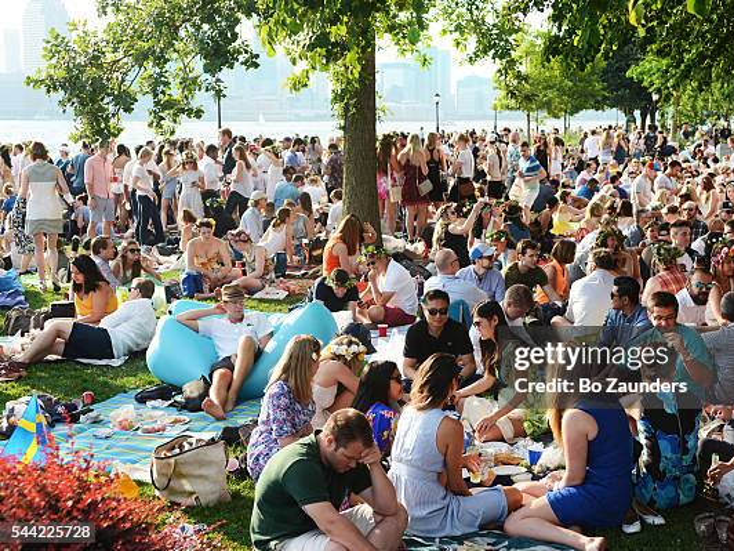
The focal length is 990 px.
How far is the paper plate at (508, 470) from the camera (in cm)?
674.6
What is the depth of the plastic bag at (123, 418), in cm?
803.1
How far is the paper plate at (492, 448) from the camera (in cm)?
716.8
